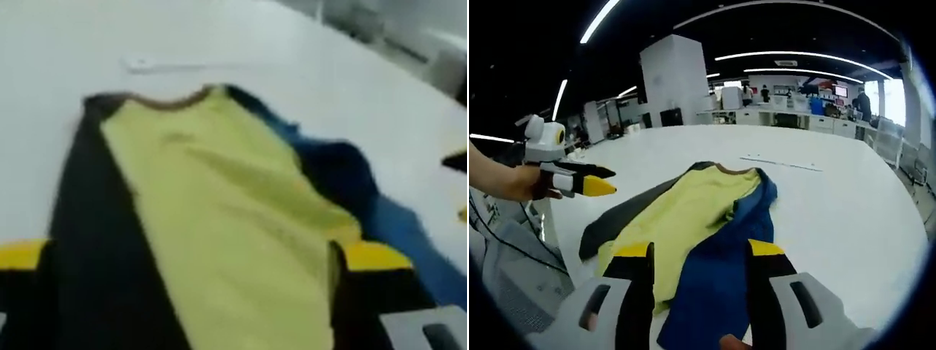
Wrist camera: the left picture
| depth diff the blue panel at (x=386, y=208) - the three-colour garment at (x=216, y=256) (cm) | 5.1 |
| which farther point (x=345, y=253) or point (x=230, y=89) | point (x=230, y=89) |
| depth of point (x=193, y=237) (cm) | 24.4 |
